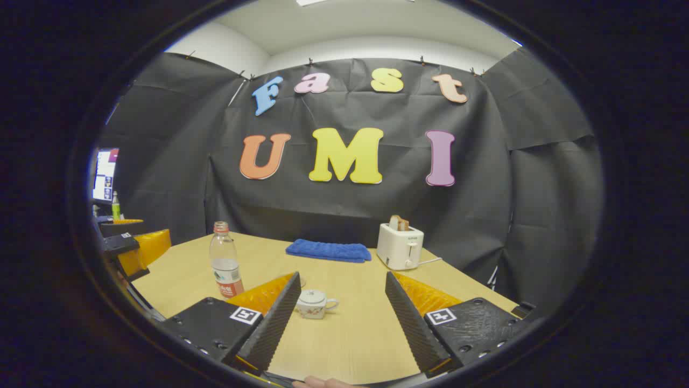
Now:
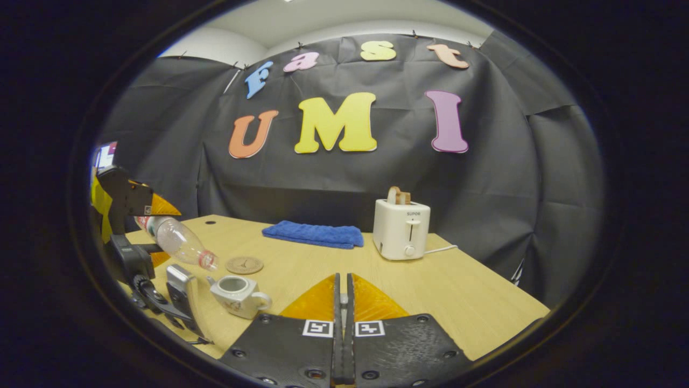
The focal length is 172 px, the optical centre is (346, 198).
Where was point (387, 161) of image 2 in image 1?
[389, 193]
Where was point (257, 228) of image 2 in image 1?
[279, 246]
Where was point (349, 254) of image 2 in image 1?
[363, 267]
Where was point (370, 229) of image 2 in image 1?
[374, 246]
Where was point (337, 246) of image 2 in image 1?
[352, 260]
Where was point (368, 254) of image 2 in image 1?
[377, 266]
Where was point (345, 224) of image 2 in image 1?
[353, 242]
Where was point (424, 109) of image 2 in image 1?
[423, 148]
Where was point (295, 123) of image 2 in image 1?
[308, 150]
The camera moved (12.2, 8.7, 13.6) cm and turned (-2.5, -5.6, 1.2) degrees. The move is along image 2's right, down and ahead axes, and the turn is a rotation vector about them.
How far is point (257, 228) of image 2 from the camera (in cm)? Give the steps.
Match in image 1: (279, 246)
Lens distortion: too large to triangulate
Depth ~ 64.0 cm
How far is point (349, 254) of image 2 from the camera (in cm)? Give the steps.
Match in image 1: (363, 267)
Lens distortion: too large to triangulate
Depth ~ 46.7 cm
